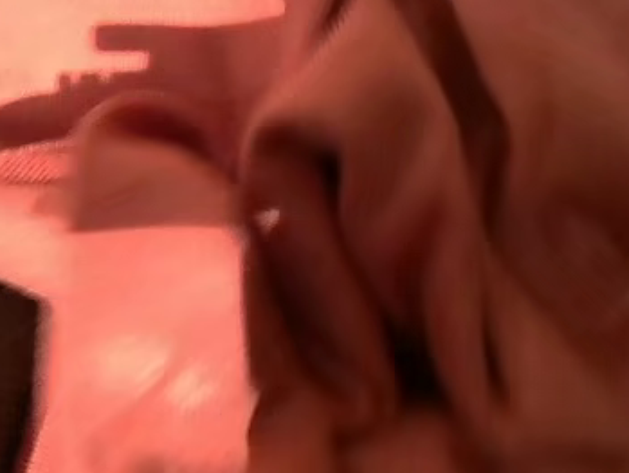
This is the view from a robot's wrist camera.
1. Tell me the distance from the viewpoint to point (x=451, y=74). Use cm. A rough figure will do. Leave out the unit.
9
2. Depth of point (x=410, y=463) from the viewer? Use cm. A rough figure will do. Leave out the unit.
8
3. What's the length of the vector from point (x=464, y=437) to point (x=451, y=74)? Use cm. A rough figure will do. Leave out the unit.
4
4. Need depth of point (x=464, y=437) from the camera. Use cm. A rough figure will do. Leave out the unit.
8
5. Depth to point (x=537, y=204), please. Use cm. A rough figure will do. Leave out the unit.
9
